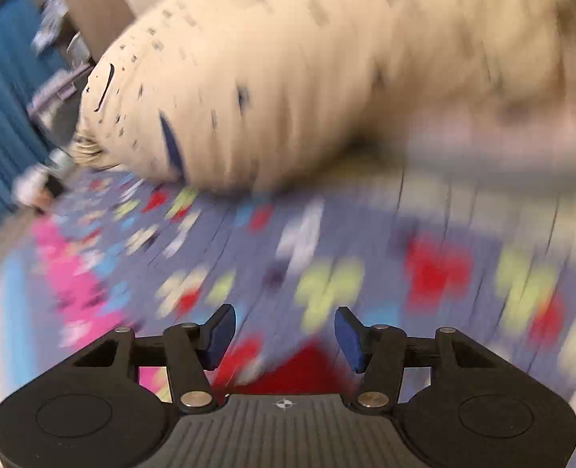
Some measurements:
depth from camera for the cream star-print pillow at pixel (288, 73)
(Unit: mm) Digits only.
298
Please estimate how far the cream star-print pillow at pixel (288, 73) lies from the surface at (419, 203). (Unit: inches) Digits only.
8.2
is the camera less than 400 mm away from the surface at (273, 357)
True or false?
true
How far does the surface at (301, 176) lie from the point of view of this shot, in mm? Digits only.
442
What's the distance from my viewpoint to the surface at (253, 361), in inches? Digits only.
10.5
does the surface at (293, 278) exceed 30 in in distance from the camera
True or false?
false
